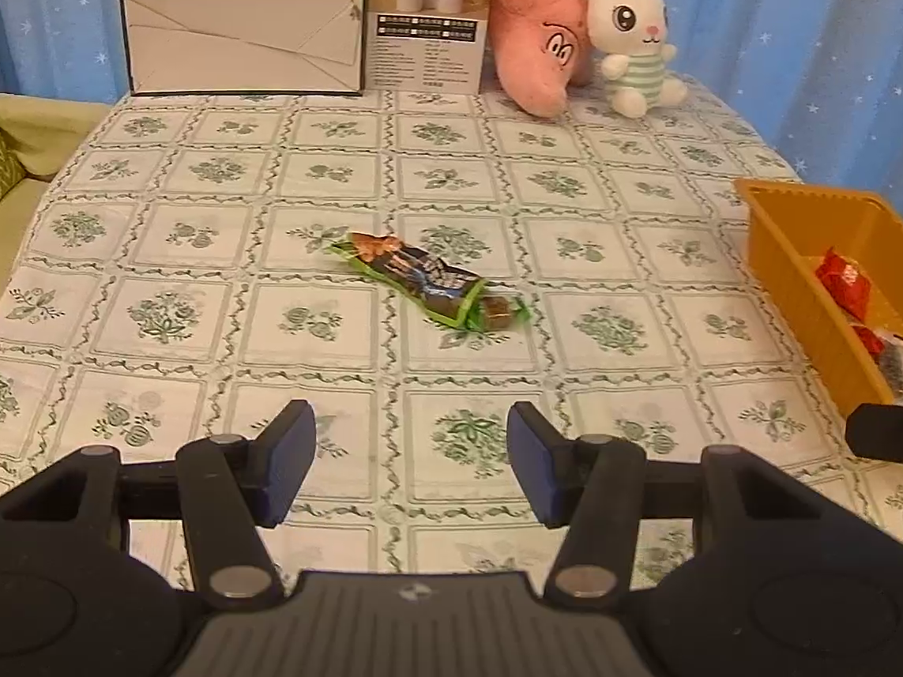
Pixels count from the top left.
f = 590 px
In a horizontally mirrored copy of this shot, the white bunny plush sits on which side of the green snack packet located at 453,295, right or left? left
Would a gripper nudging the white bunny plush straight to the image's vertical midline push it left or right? left
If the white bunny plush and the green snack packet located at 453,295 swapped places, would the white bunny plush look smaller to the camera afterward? no
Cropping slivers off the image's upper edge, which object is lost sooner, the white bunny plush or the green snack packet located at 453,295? the white bunny plush
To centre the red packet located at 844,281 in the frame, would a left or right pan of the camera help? right
